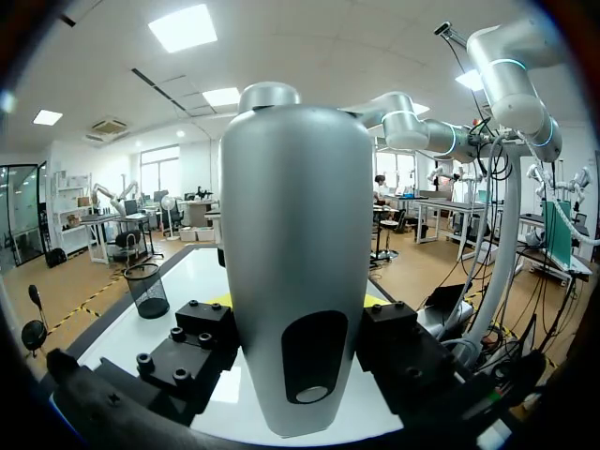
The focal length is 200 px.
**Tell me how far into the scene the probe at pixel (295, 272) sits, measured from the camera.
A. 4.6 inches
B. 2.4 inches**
B

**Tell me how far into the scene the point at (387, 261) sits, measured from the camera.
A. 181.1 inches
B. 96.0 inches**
B

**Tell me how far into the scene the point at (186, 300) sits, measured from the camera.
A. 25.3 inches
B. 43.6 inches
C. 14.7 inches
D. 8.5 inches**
C

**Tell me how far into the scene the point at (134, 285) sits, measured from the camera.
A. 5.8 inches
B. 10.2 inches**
B

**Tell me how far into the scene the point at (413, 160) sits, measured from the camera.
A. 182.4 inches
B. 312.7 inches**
A

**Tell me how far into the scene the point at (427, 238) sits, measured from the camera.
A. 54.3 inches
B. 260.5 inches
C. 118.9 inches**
C

